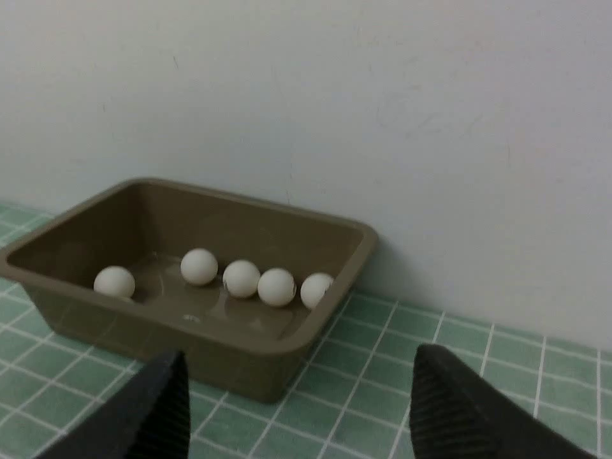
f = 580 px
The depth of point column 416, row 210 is 46.7 centimeters.
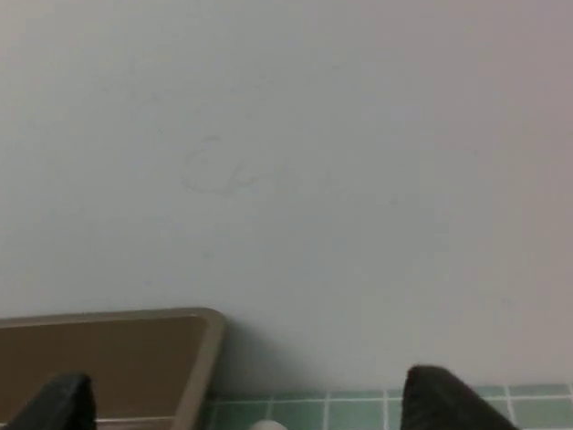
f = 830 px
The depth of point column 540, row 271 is 65.8 centimeters.
